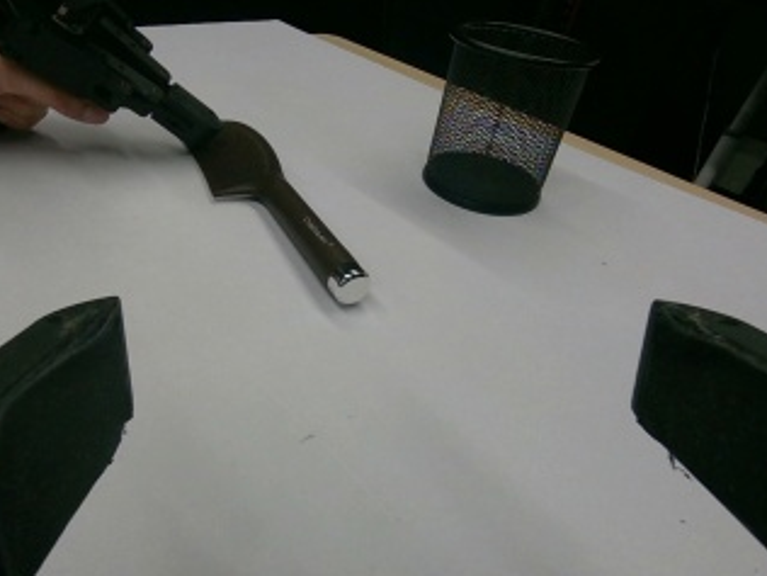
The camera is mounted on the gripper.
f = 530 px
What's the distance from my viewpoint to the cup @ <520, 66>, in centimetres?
28.6 centimetres
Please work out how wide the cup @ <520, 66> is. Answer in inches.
2.9 inches
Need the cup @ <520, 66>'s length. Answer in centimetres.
12.1 centimetres
